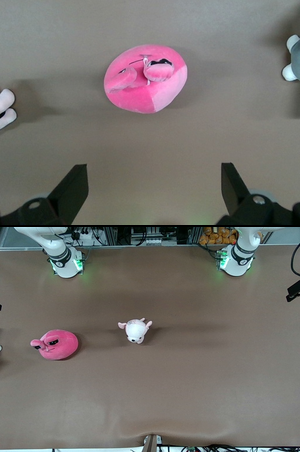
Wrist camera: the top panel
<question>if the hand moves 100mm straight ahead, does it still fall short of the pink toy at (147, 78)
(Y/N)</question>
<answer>Y</answer>
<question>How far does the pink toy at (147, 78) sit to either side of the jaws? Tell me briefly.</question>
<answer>Roughly 26mm left.</answer>
